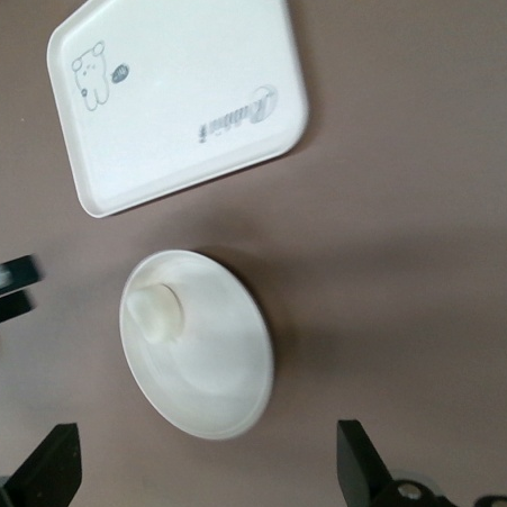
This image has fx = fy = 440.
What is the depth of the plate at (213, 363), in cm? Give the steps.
Actual span ≈ 19.3 cm
Opposite edges: (153, 256), (241, 433)
Span in pixels = √((241 − 153)² + (433 − 256)²) = 198 px
Depth = focal length × actual span / span in pixels = 440 × 19.3 / 198 = 42.9 cm
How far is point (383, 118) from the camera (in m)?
0.313
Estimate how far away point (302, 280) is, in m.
0.374
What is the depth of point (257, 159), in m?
0.369
